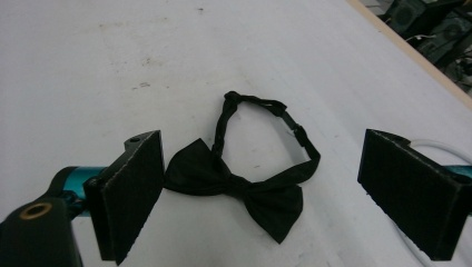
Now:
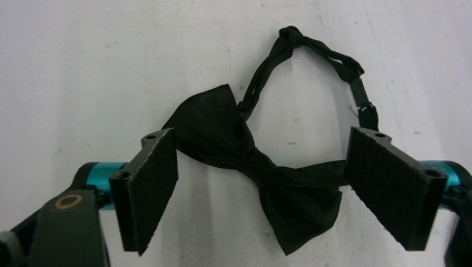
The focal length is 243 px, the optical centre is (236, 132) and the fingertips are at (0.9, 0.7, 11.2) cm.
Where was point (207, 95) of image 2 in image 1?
[187, 148]
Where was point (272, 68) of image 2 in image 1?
[227, 120]
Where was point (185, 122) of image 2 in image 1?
[177, 171]
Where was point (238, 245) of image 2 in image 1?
[242, 250]
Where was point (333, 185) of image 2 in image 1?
[294, 183]
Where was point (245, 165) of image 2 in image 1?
[229, 186]
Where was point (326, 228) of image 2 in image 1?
[299, 212]
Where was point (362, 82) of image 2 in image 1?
[288, 113]
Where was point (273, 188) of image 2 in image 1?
[253, 195]
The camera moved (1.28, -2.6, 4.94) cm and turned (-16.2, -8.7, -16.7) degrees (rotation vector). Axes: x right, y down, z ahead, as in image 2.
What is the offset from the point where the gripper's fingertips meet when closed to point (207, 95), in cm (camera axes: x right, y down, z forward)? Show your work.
Match in image 1: (187, 148)
Lens distortion: small
Without the rotation = (187, 148) rotated by (16.2, 8.7, 16.7) degrees = (231, 70)
Shift in y = 70 - 95 = -25 px
Pixels from centre = 70 - 132 = -62 px
Depth = (focal length * move down - pixels from centre * move ahead) / shift = (243 * (-2.6) - (-62) * 4.94) / (-25) = (-631.8 - (-306.28)) / (-25) = -325.52 / (-25) = 13.0 cm
Right of the camera = (x - centre x) * depth / focal length = (207 - 236) * 13.0 / 243 = -1.6 cm
Down from the camera = (y - centre y) * depth / focal length = (95 - 132) * 13.0 / 243 = -2.0 cm
From the fingertips = (right, down, depth) - fingertips = (-1.6, -2.0, 13.0) - (0.9, 0.7, 11.2) = (-2.5, -2.7, 1.8) cm
Between the fingers? no
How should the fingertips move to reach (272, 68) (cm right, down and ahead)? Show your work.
Match in image 1: (227, 120)
Lens distortion: small
Without the rotation = (227, 120) rotated by (16.2, 8.7, 16.7) degrees = (279, 52)
Shift in y = 52 - 68 = -16 px
Pixels from centre = 52 - 132 = -80 px
Depth = (focal length * move down - pixels from centre * move ahead) / shift = (243 * (-2.6) - (-80) * 4.94) / (-16) = (-631.8 - (-395.2)) / (-16) = -236.6 / (-16) = 14.8 cm
Right of the camera = (x - centre x) * depth / focal length = (272 - 236) * 14.8 / 243 = 2.2 cm
Down from the camera = (y - centre y) * depth / focal length = (68 - 132) * 14.8 / 243 = -3.9 cm
From the fingertips = (right, down, depth) - fingertips = (2.2, -3.9, 14.8) - (0.9, 0.7, 11.2) = (1.3, -4.6, 3.6) cm
Between the fingers? no
